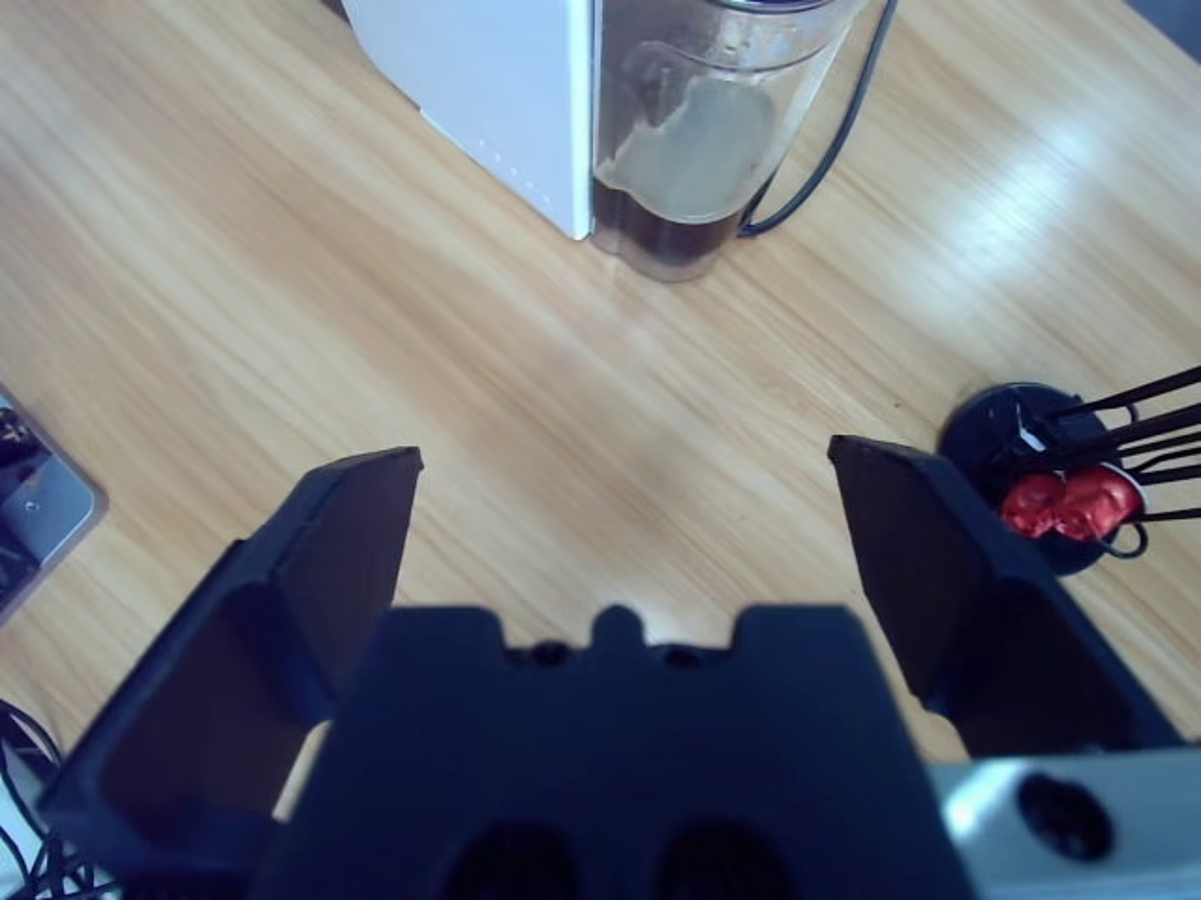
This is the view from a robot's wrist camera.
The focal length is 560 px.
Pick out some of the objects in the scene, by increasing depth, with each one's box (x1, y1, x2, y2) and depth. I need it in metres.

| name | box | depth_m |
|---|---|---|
| white coffee machine | [343, 0, 863, 281] | 0.220 |
| red coffee capsule | [1053, 465, 1145, 542] | 0.241 |
| red coffee capsule | [1000, 472, 1066, 538] | 0.273 |

